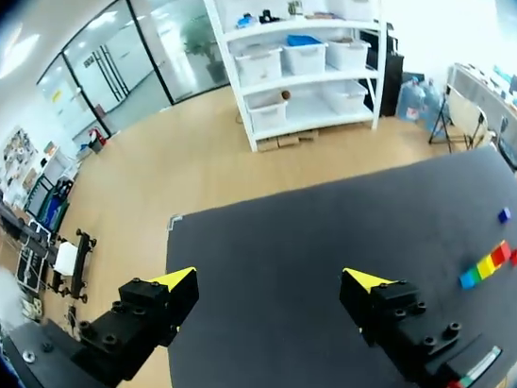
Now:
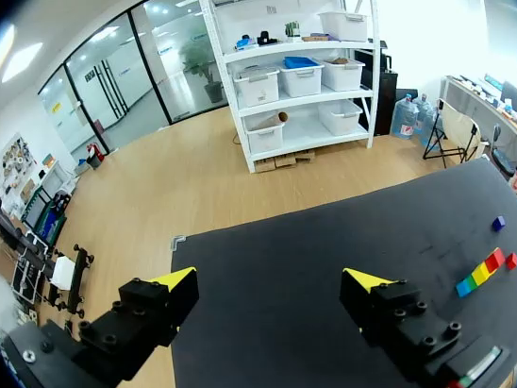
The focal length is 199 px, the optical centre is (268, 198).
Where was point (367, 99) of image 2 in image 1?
[372, 80]
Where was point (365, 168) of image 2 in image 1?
[370, 149]
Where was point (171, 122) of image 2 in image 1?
[173, 102]
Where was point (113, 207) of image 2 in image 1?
[115, 190]
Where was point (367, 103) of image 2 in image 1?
[372, 84]
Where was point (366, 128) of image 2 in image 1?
[371, 109]
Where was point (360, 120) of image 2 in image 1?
[365, 101]
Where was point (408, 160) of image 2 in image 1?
[413, 143]
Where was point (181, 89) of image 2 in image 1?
[183, 69]
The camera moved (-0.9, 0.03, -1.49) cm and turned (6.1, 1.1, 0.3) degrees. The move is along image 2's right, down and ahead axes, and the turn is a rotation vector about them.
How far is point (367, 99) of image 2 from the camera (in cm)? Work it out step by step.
In image 1: (372, 80)
Lens distortion: too large to triangulate
Depth by eye ≈ 142.3 cm
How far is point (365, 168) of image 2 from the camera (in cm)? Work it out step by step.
In image 1: (370, 149)
Lens distortion: too large to triangulate
Depth by eye ≈ 148.2 cm
